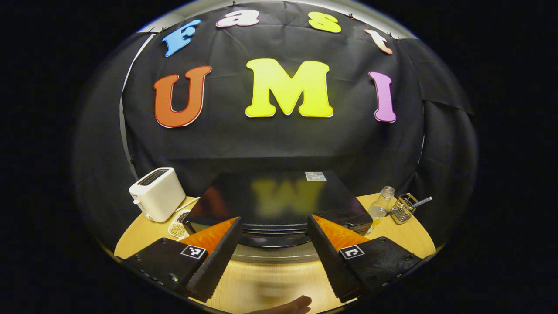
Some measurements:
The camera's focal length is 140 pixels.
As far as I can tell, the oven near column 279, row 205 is 219 mm from the camera.
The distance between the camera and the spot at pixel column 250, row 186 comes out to 283 mm.
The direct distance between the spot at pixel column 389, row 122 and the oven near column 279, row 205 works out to 636 mm.
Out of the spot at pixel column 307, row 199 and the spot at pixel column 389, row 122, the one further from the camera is the spot at pixel column 389, row 122.
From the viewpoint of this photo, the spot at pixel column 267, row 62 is 414 mm away.
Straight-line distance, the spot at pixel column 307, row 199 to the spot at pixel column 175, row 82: 693 mm.
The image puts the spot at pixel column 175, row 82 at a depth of 389 mm.
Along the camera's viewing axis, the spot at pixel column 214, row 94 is 444 mm out.
